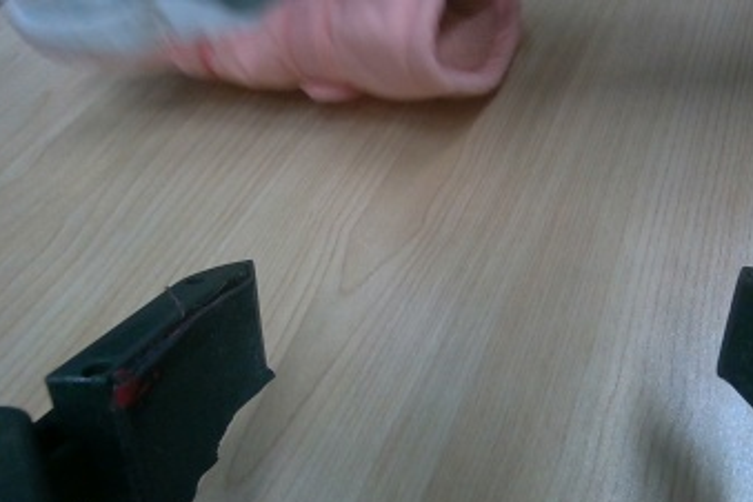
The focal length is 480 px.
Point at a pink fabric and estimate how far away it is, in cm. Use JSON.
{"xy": [389, 49], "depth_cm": 15.7}
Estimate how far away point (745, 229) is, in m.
0.137
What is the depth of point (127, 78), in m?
0.247
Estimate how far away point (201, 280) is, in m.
0.081
